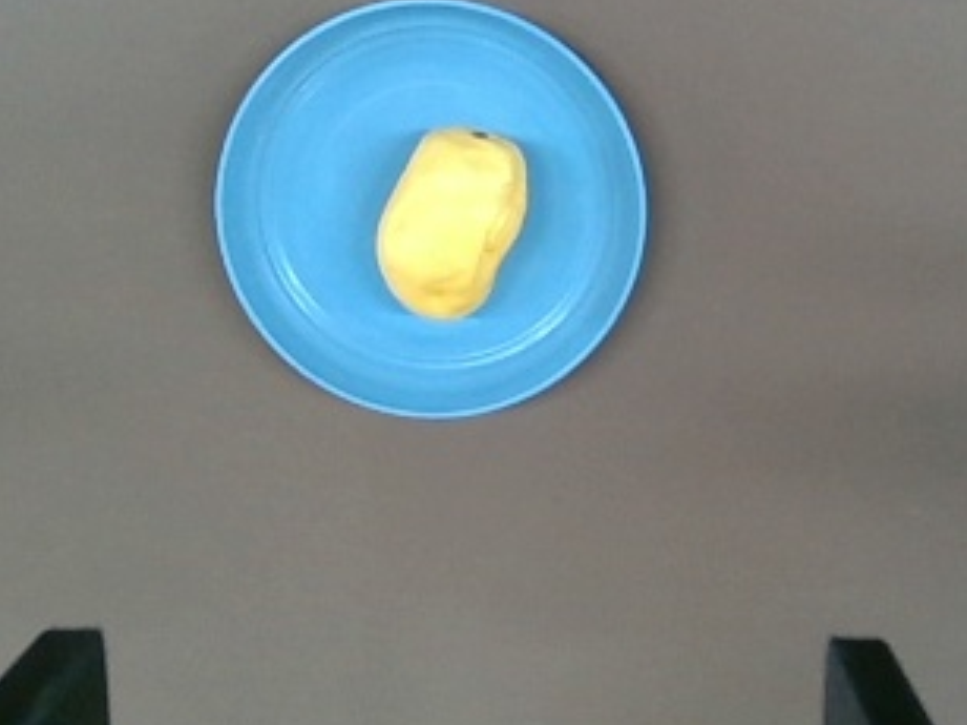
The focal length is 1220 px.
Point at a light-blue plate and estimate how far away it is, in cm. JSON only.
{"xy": [322, 133], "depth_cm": 57.2}
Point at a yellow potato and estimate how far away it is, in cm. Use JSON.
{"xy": [448, 222], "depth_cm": 53.7}
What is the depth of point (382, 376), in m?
0.590
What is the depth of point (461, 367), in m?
0.590
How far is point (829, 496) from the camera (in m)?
0.610
